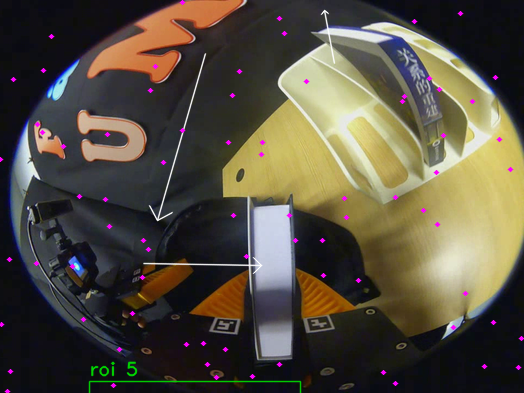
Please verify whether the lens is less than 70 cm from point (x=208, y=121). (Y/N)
Y
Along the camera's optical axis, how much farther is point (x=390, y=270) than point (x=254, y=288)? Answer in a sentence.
In this image, point (x=390, y=270) is behind point (x=254, y=288) by roughly 8.7 cm.
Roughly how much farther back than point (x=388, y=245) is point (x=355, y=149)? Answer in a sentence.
The distance from the camera to point (x=355, y=149) minus the distance to point (x=388, y=245) comes out to 7.8 cm.
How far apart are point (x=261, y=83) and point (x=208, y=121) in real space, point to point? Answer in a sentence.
The actual distance between point (x=261, y=83) and point (x=208, y=121) is close to 22.5 cm.
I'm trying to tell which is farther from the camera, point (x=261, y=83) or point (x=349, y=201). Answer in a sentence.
Seen from the camera, of point (x=261, y=83) and point (x=349, y=201) the further one is point (x=261, y=83).
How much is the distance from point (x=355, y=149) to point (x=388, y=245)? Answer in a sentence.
Between point (x=355, y=149) and point (x=388, y=245), the distance is 20.9 cm.
